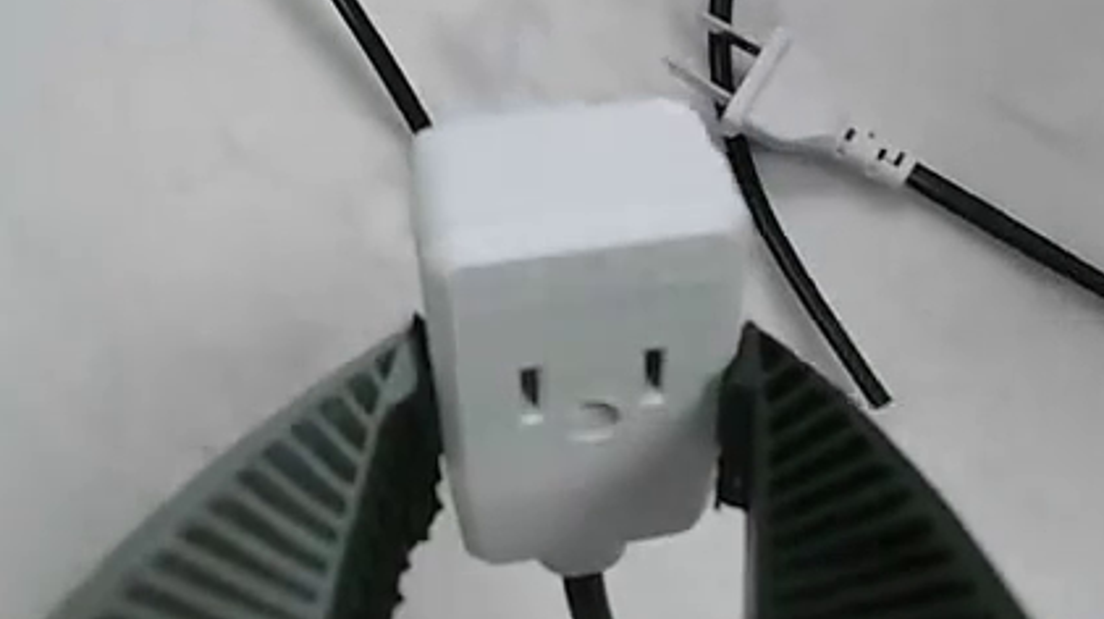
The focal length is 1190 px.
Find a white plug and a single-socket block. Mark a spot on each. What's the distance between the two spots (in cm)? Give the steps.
White plug: at (795, 114), depth ≈ 23.7 cm
Single-socket block: at (578, 247), depth ≈ 10.9 cm
Difference in the image plane ≈ 5.2 cm
Depth difference = 23.7 − 10.9 = 12.8 cm
Total distance = √(difference in the image plane² + depth difference²) = √(5.2² + 12.8²) = 13.8 cm
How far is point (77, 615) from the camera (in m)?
0.09
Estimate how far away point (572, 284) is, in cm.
11.1
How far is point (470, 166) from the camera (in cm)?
11.7
